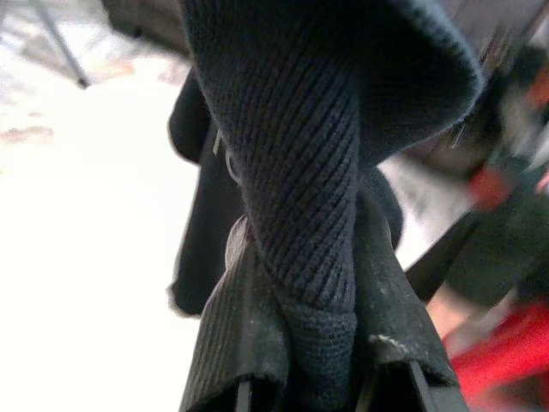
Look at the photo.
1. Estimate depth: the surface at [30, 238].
0.869 meters
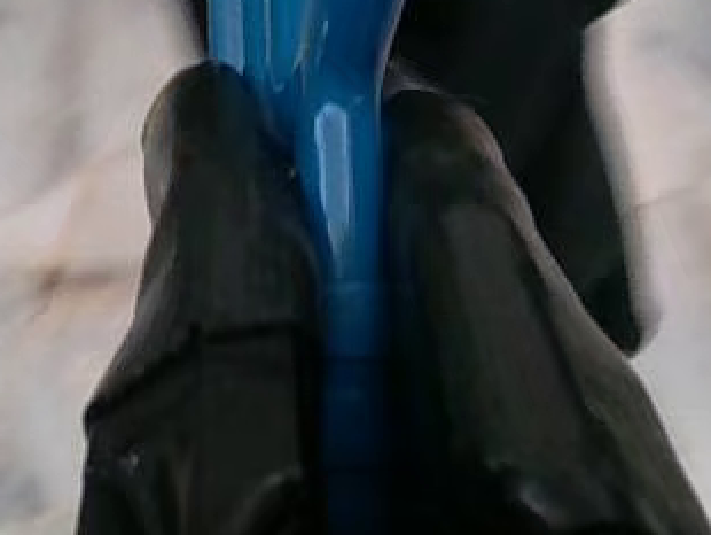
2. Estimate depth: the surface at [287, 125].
0.082 meters
